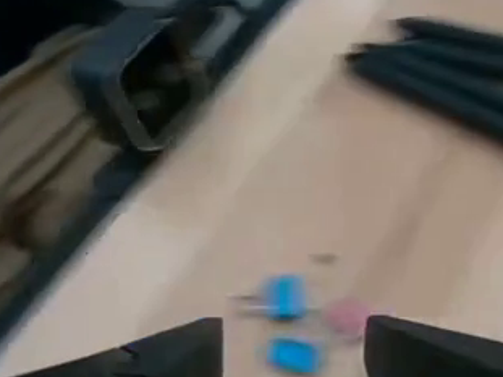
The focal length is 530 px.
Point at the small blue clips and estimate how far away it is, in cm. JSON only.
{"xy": [287, 298], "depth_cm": 19.0}
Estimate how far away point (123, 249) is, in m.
0.218
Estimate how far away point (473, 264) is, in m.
0.185
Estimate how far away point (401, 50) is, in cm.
23.6
